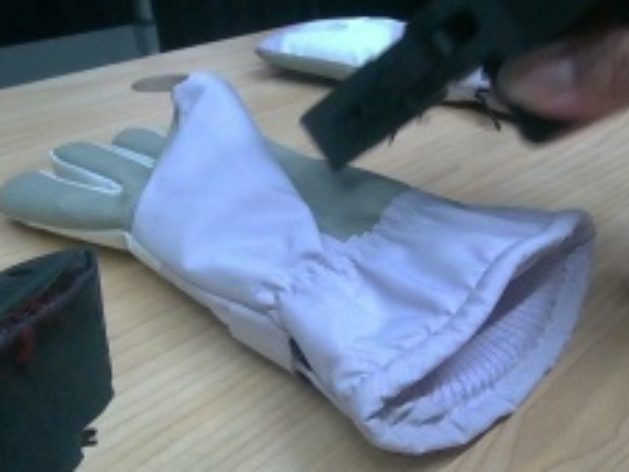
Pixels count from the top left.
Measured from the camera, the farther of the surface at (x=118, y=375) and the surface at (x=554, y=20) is the surface at (x=118, y=375).
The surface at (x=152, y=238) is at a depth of 21.7 cm.
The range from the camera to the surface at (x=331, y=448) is 16.4 cm.
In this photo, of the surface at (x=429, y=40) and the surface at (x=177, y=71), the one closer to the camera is the surface at (x=429, y=40).
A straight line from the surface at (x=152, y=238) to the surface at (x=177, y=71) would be 32.5 cm long.
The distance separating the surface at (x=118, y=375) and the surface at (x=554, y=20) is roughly 16.2 cm.
